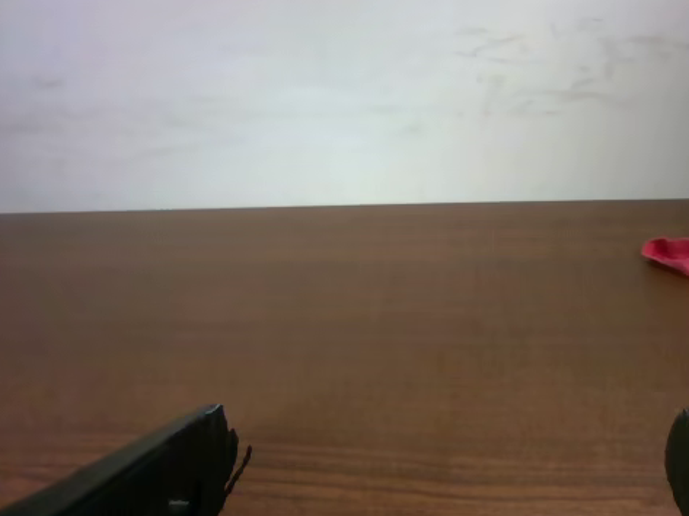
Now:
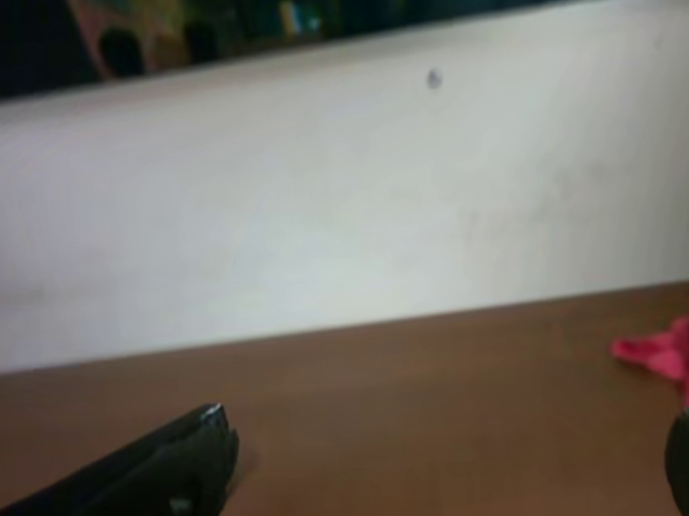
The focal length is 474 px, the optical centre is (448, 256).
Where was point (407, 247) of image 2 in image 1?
[414, 116]
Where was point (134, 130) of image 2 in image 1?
out of view
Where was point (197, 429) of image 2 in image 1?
on the gripper
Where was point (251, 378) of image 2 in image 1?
[221, 245]
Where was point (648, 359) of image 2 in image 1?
[686, 264]
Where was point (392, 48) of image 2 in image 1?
out of view
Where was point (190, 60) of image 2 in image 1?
out of view
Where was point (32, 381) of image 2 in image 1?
out of view
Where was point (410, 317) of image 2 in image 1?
[409, 204]
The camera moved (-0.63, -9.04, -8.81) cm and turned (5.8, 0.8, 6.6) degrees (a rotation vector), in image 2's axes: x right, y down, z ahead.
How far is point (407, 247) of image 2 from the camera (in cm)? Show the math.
Same point in image 1: (414, 116)
Lens distortion: small
Without the rotation = (414, 116) rotated by (-5.8, -0.8, -6.6) degrees = (395, 172)
Disparity in y = 172 - 247 = -75 px
Pixels from centre = 172 - 256 = -84 px
Depth = (focal length × move down - pixels from centre × move ahead) / disparity = (474 × (-9.04) - (-84) × (-8.81)) / (-75) = (-4284.96 - 740.04) / (-75) = -5025 / (-75) = 67.0 cm
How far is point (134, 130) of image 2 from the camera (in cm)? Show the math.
Same point in image 1: out of view, so can't triangulate
Depth ≈ 61.0 cm
